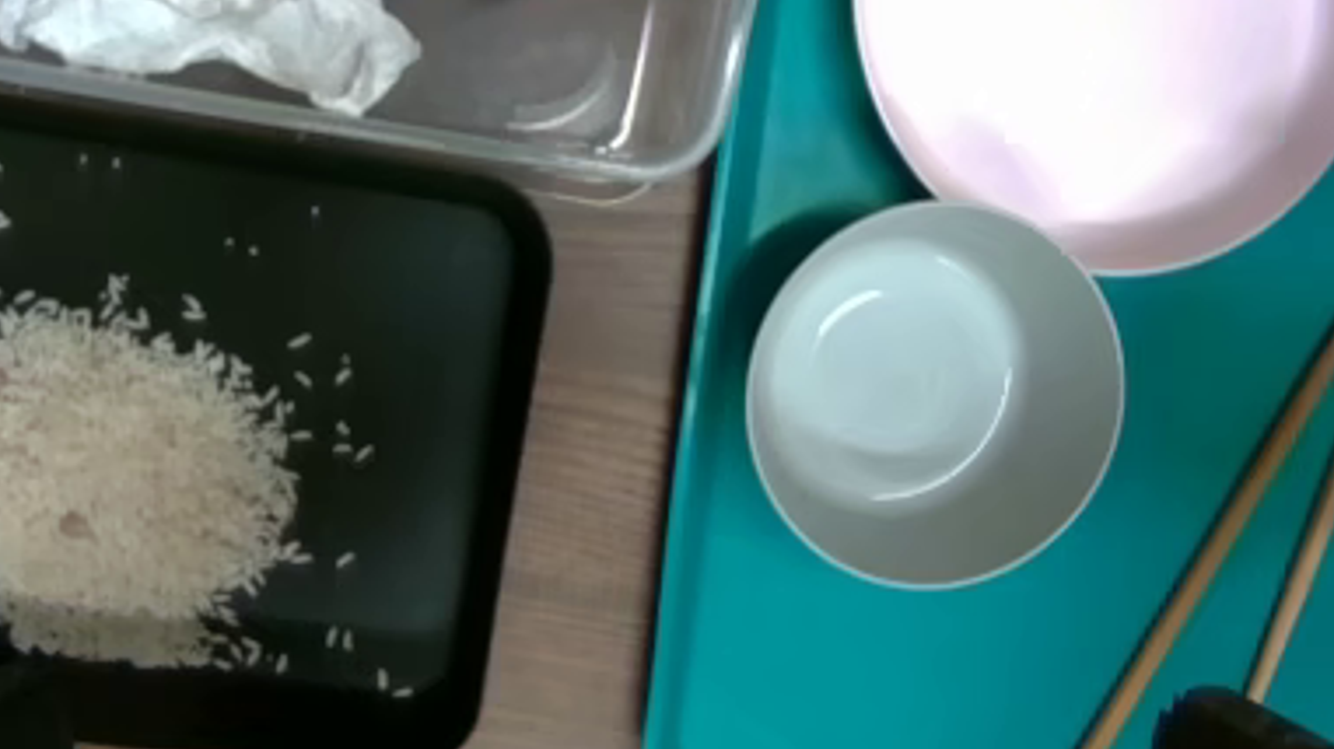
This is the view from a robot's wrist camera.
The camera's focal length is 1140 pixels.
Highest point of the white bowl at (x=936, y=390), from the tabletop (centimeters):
4.3
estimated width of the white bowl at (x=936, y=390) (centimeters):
12.4
